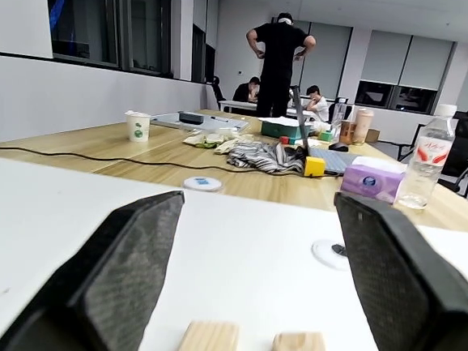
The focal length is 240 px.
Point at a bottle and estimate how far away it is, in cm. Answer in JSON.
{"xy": [435, 139], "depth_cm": 49.3}
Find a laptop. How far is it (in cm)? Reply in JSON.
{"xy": [336, 164], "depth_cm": 75.9}
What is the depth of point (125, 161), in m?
0.56
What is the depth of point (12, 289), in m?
0.21
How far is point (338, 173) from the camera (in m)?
0.70
